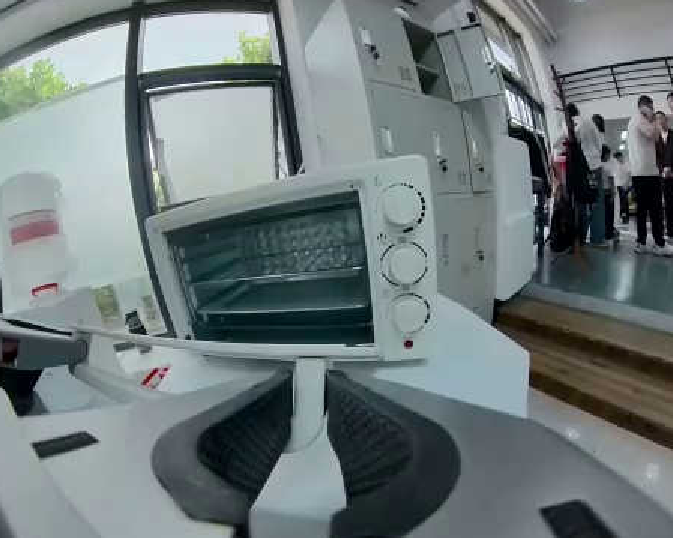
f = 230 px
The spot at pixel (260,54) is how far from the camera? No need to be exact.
110 cm
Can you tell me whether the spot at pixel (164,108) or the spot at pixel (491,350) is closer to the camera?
the spot at pixel (491,350)
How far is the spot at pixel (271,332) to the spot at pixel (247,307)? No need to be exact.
6 cm
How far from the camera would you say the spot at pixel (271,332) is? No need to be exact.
36 cm
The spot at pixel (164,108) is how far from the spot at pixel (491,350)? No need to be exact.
175 cm
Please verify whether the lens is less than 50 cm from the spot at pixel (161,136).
no
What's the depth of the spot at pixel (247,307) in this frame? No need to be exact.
36 cm
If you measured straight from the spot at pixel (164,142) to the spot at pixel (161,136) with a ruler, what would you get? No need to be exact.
4 cm
